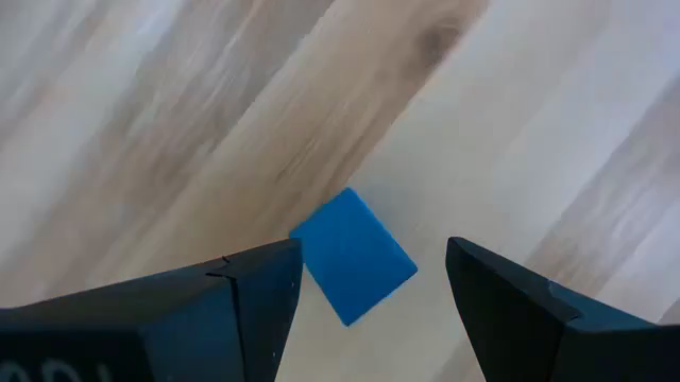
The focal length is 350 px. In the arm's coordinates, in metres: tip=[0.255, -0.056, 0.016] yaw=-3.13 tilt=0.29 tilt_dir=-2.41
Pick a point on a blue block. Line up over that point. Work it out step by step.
Blue block: at (359, 264)
Spot straight below the gripper: (368, 248)
Error right in the image ≈ -0.003 m
Error up in the image ≈ -0.006 m
Image right, in the arm's axes = (cos(yaw), sin(yaw)) = (cos(-3.13), sin(-3.13)) = (-1.000, -0.012)
Image up, in the arm's axes = (-sin(yaw), cos(yaw)) = (0.012, -1.000)
Move = error right × image right + error up × image up = -0.003 × (-1.000, -0.012) + (-0.006) × (0.012, -1.000) = (0.003, 0.006) m
New position = tip + move = (0.255, -0.056) + (0.003, 0.006) = (0.258, -0.050) m
Length of the move = √(0.003² + 0.006²) = 0.007 m
Already lined up (within 0.02 m)? 0.007 < 0.02, so yes
